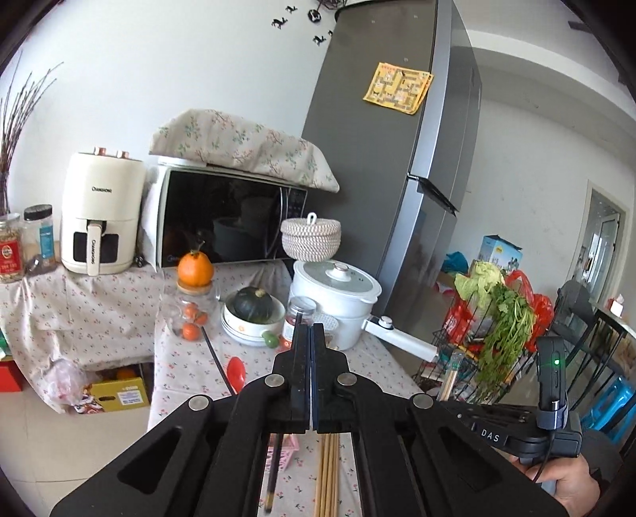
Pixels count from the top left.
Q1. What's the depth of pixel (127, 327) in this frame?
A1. 50.7 centimetres

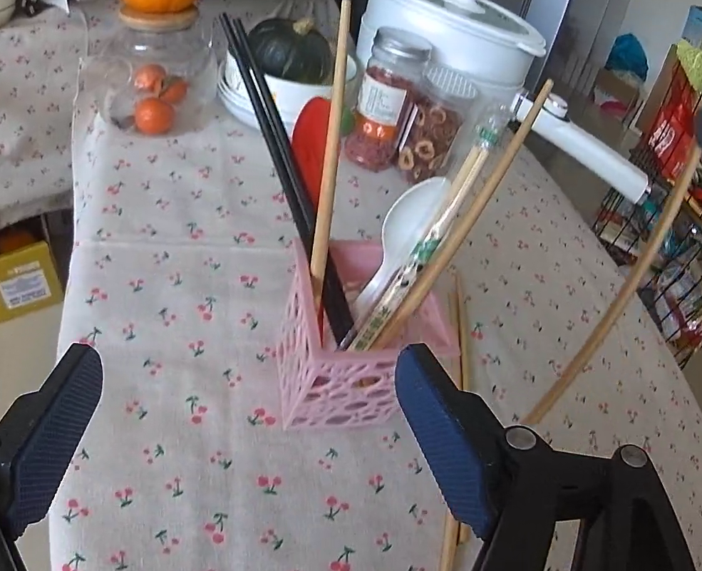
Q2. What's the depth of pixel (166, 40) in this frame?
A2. 34.9 centimetres

